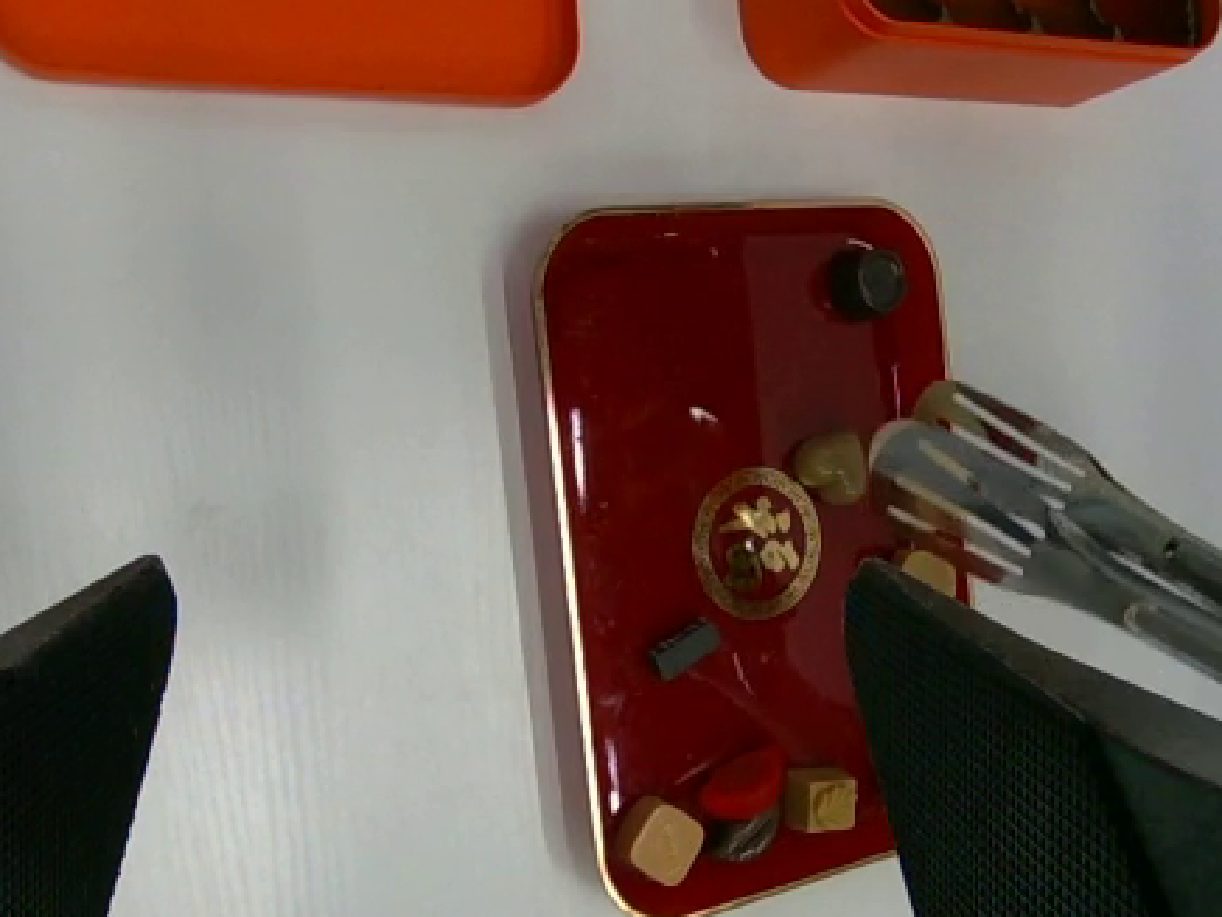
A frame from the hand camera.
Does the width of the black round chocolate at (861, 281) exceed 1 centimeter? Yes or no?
Yes.

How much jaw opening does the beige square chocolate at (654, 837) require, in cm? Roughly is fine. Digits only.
3

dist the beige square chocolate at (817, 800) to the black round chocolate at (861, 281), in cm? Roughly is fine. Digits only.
19

